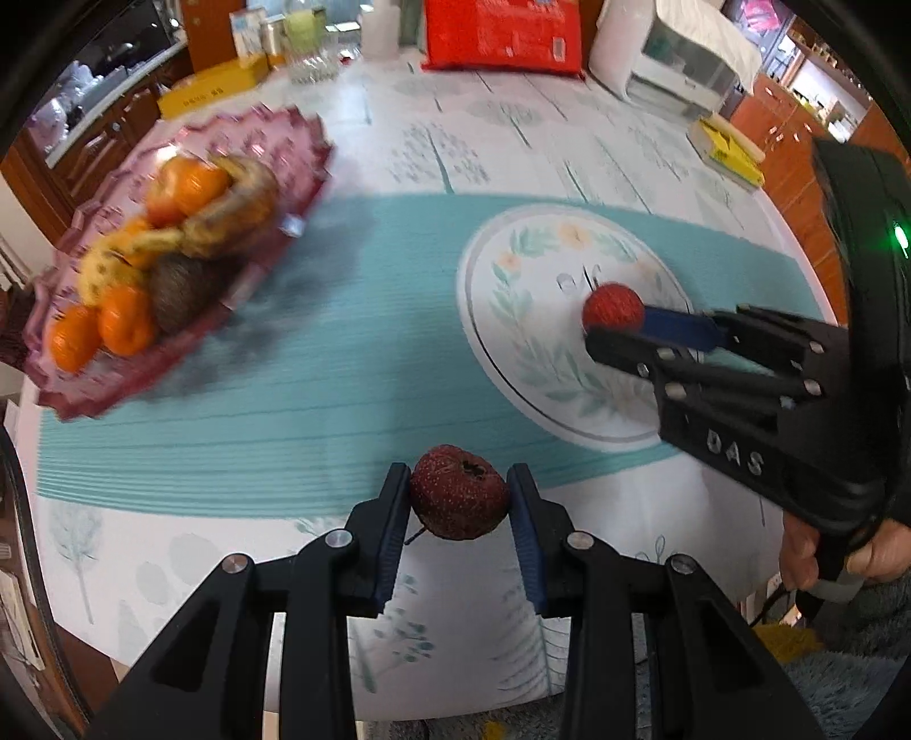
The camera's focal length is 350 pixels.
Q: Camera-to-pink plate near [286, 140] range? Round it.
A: 8 inches
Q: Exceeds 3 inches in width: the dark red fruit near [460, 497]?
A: no
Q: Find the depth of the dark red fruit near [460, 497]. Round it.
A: 4 inches
